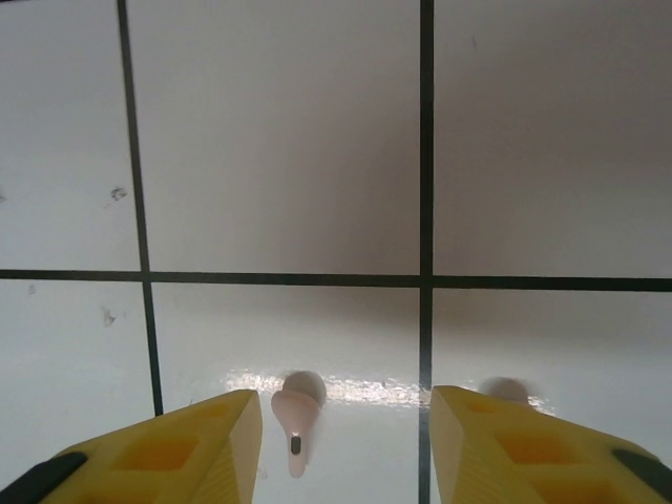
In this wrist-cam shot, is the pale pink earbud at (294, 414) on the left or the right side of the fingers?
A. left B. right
A

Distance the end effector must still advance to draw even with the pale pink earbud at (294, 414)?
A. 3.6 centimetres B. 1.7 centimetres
A

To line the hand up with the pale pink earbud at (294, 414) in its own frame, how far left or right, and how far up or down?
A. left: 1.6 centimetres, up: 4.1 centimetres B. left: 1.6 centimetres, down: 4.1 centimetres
B

